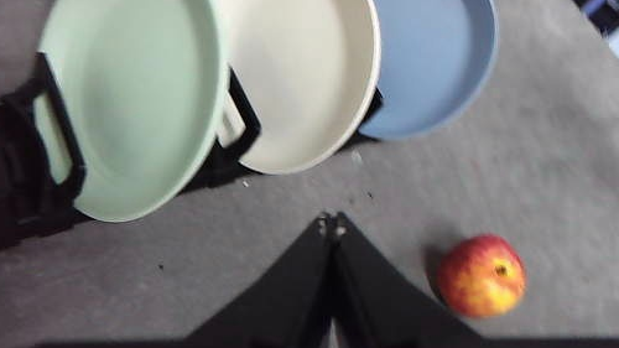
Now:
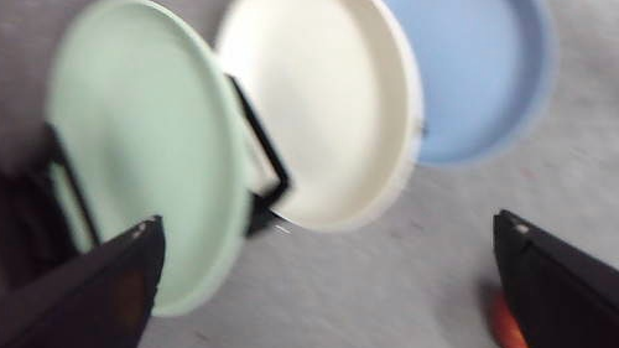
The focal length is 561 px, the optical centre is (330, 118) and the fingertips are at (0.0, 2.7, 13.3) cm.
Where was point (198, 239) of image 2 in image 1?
[168, 161]
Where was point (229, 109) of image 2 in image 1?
[218, 39]
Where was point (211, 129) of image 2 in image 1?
[196, 60]
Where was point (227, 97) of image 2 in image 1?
[217, 28]
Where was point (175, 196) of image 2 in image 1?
[153, 122]
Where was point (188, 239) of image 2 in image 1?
[159, 161]
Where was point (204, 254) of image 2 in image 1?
[172, 173]
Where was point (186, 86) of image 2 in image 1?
[177, 24]
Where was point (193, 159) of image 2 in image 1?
[175, 87]
